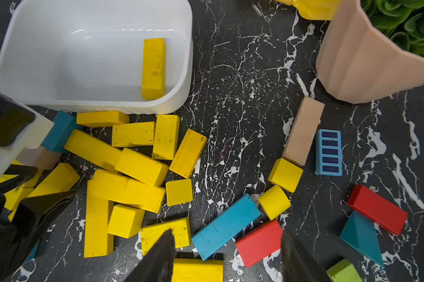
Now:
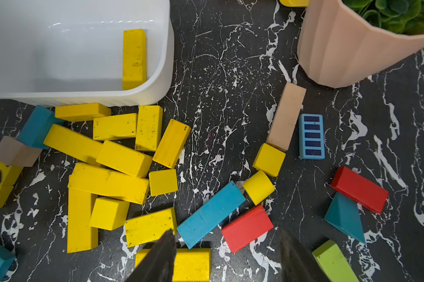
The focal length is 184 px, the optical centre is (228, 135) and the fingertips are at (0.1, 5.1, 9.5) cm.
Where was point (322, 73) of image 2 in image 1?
[342, 89]
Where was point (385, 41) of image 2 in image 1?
[414, 65]
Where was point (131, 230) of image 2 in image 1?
[146, 238]
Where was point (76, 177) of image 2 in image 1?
[95, 183]
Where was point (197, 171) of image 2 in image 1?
[212, 182]
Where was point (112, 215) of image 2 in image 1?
[129, 224]
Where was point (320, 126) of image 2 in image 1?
[338, 142]
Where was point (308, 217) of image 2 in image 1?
[323, 234]
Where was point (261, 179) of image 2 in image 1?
[277, 193]
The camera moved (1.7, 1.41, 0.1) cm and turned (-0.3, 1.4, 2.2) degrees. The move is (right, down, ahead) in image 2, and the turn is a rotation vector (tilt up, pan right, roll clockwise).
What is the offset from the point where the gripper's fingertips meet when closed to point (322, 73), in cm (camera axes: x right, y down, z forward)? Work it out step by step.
In image 1: (342, 89)
Lens distortion: small
With the camera's turn undone = (342, 89) rotated by (0.3, -1.4, -2.2) degrees = (334, 84)
Parallax in x = 334 - 322 = 12 px
Pixels from centre = 334 - 228 = 106 px
Depth = (focal length * move right - pixels from centre * move ahead) / parallax = (184 * 1.7 - 106 * 0.1) / 12 = (312.8 - 10.6) / 12 = 302.2 / 12 = 25.2 cm
Right of the camera ~ 13.0 cm
Down from the camera ~ -7.9 cm
From the fingertips = (right, down, depth) - fingertips = (13.0, -7.9, 25.2) - (0.1, 5.1, 9.5) = (12.9, -13.0, 15.7) cm
Between the fingers? no
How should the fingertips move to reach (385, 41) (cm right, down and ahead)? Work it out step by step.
In image 1: (414, 65)
Lens distortion: small
With the camera's turn undone = (414, 65) rotated by (0.3, -1.4, -2.2) degrees = (403, 59)
Parallax in x = 403 - 385 = 18 px
Pixels from centre = 403 - 228 = 175 px
Depth = (focal length * move right - pixels from centre * move ahead) / parallax = (184 * 1.7 - 175 * 0.1) / 18 = (312.8 - 17.5) / 18 = 295.3 / 18 = 16.4 cm
Right of the camera ~ 14.1 cm
Down from the camera ~ -7.8 cm
From the fingertips = (right, down, depth) - fingertips = (14.1, -7.8, 16.4) - (0.1, 5.1, 9.5) = (14.0, -12.9, 6.9) cm
Between the fingers? no
